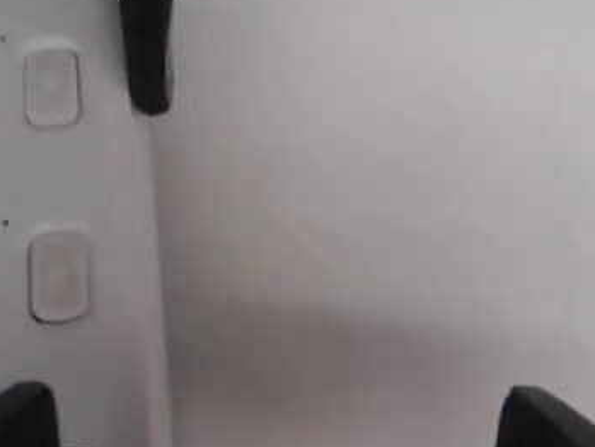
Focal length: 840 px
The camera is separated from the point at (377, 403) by 18 centimetres.
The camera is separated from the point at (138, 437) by 15 centimetres.
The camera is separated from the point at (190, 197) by 19 centimetres.
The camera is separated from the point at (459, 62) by 20 centimetres.
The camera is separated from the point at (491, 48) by 20 centimetres.
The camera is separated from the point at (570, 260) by 19 centimetres.
